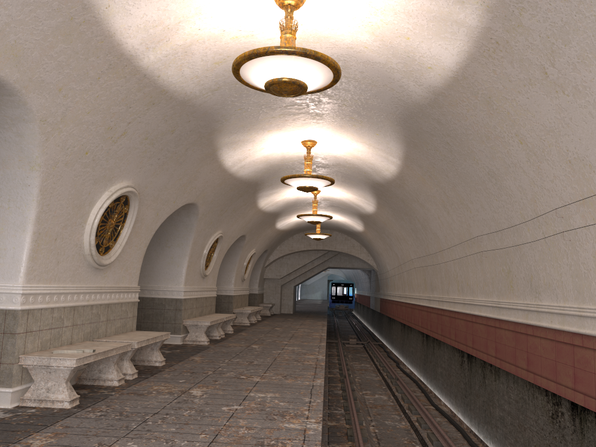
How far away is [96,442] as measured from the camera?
4.17 metres

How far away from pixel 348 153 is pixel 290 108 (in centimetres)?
247

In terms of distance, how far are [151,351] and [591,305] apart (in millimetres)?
6221

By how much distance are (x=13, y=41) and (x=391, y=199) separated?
902 cm

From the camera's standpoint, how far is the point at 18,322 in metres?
5.29

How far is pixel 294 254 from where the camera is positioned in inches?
973

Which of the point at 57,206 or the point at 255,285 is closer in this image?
the point at 57,206

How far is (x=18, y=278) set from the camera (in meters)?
5.35

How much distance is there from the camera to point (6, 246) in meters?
5.38

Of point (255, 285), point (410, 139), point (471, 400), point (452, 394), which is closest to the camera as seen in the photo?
point (410, 139)

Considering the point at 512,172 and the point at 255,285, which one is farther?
the point at 255,285

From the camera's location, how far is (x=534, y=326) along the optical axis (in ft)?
19.9

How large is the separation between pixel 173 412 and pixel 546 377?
404 centimetres

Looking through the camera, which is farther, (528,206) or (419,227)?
(419,227)

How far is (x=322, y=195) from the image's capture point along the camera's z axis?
15062 millimetres

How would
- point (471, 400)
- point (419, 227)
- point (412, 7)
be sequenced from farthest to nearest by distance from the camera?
1. point (419, 227)
2. point (471, 400)
3. point (412, 7)

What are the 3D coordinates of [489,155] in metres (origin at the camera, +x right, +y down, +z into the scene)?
(2.24, -0.80, 6.06)

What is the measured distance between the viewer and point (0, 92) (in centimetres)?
432

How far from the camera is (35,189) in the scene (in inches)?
207

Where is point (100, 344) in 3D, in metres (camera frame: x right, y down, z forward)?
(-2.46, 1.51, 6.44)

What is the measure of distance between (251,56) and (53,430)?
364 cm

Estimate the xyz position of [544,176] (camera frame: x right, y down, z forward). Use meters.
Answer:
(2.45, -0.47, 5.13)

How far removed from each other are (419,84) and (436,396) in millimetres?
7906
